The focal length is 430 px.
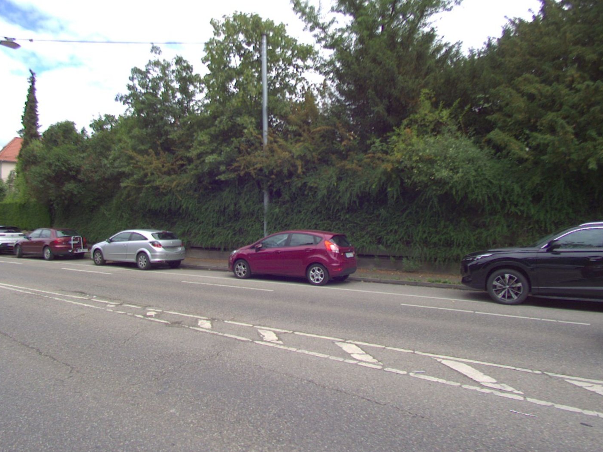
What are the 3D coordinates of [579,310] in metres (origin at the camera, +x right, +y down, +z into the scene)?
(5.00, 1.49, 8.45)

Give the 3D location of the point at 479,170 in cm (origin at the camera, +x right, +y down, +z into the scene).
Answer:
(475, -147, 1215)

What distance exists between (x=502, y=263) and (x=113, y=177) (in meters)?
17.8

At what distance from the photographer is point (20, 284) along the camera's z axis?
1018 centimetres

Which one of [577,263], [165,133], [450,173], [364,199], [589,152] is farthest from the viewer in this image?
[165,133]

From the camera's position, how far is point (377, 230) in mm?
14137

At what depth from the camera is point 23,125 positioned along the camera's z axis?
29229 millimetres

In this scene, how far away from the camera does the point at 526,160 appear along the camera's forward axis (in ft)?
38.4

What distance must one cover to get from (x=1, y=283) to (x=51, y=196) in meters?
15.2

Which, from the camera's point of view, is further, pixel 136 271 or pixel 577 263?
pixel 136 271

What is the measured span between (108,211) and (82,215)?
7.18ft

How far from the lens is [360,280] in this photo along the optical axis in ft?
41.7

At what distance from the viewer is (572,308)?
28.3 ft

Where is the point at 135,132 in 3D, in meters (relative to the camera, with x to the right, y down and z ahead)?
(-7.17, -3.95, 17.82)

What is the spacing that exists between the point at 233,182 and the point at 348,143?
15.8 feet

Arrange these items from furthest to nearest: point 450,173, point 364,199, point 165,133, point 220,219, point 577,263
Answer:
1. point 165,133
2. point 220,219
3. point 364,199
4. point 450,173
5. point 577,263

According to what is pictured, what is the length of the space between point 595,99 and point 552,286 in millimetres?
5015

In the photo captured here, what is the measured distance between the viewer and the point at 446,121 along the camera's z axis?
1468 cm

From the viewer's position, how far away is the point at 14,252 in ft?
62.4

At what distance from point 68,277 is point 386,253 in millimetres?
9936

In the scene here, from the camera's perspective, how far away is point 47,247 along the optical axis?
58.0ft

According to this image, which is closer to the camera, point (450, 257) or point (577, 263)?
point (577, 263)

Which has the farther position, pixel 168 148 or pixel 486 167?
pixel 168 148
